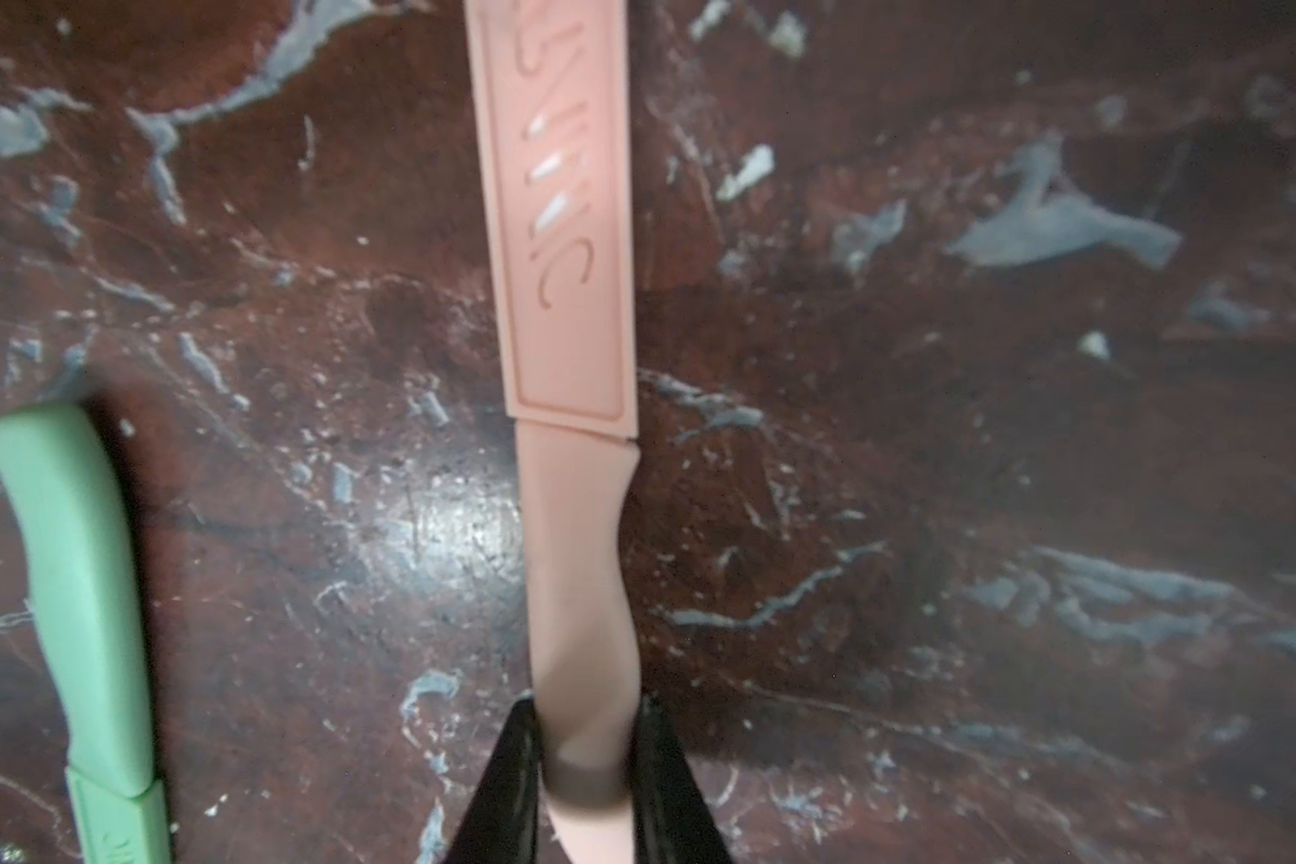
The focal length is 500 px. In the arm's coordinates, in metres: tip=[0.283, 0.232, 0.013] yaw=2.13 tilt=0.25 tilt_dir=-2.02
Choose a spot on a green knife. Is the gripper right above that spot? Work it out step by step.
Green knife: at (42, 443)
Spot straight below the gripper: (585, 722)
Offset right in the picture ≈ -0.095 m
Offset up in the picture ≈ 0.049 m
Picture right, in the arm's axes = (cos(yaw), sin(yaw)) = (cos(2.13), sin(2.13)) = (-0.531, 0.848)
Picture up, in the arm's axes = (-sin(yaw), cos(yaw)) = (-0.848, -0.531)
Move = offset right · picture right + offset up · picture up = -0.095 · (-0.531, 0.848) + 0.049 · (-0.848, -0.531) = (0.009, -0.107) m
Goal = tip + move = (0.283, 0.232) + (0.009, -0.107) = (0.292, 0.125) m
Length of the move = √(0.009² + (-0.107)²) = 0.107 m
Lined up (within 0.02 m)? 0.107 ≥ 0.02, so no
